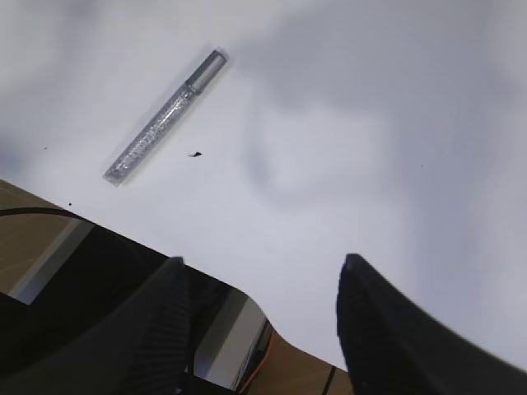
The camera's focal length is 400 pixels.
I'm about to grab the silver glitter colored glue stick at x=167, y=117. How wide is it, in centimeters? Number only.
1.5

